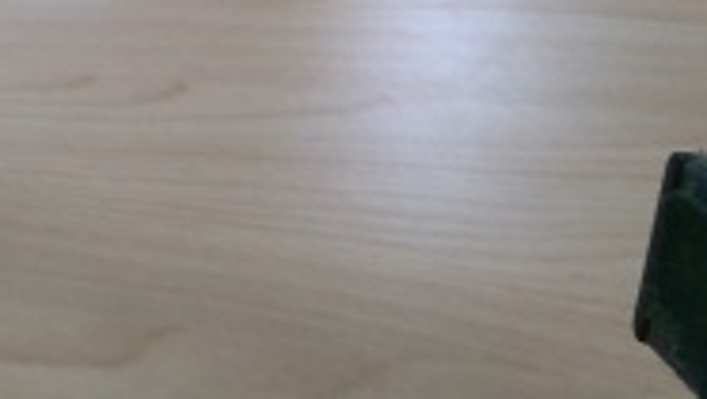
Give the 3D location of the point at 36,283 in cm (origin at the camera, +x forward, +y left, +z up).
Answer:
(20.7, 8.3, -2.3)

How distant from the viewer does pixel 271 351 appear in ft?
0.656

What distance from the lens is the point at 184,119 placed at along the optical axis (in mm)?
257

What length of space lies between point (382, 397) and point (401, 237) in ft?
0.160

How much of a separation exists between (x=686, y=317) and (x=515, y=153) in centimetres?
16.6

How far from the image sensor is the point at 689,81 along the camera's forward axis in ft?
0.936

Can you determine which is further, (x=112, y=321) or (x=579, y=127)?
(x=579, y=127)

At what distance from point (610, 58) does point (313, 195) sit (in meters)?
0.118

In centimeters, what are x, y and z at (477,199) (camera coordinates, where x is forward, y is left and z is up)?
(24.1, -3.2, 0.0)

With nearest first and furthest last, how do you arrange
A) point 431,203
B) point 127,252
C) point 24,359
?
point 24,359 → point 127,252 → point 431,203

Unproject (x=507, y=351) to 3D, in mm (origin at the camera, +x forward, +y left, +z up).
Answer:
(207, -34, -35)

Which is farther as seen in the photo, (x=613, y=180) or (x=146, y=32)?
(x=146, y=32)

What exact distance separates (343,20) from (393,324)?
132 millimetres

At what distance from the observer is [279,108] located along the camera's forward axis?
264mm

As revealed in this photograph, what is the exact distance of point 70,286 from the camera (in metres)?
0.207

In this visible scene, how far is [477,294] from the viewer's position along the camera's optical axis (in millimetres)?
218

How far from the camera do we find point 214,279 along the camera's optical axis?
8.40 inches

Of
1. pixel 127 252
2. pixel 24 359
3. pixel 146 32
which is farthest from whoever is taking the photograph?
pixel 146 32

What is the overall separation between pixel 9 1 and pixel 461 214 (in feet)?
0.625

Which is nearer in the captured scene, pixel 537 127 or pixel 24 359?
pixel 24 359

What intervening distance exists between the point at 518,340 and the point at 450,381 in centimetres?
2.1

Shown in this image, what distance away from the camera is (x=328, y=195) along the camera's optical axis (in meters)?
0.238

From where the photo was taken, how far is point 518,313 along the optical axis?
0.215 m
